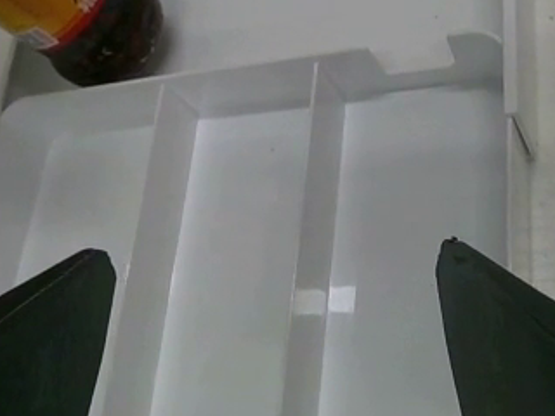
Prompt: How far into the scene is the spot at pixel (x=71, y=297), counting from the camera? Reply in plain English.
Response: The distance from the camera to the spot at pixel (x=71, y=297) is 12.5 cm.

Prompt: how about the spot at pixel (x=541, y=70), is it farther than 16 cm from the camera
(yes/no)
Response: yes

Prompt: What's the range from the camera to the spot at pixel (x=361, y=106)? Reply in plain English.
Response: Along the camera's viewing axis, the spot at pixel (x=361, y=106) is 30.3 cm out.

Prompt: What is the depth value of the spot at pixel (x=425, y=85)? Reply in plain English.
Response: The distance from the camera to the spot at pixel (x=425, y=85) comes out to 29.1 cm.

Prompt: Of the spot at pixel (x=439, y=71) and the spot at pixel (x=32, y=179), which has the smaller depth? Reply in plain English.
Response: Between the spot at pixel (x=439, y=71) and the spot at pixel (x=32, y=179), the one that comes first in depth is the spot at pixel (x=439, y=71).

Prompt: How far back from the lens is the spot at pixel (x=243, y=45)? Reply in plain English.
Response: Along the camera's viewing axis, the spot at pixel (x=243, y=45) is 35.0 cm out.

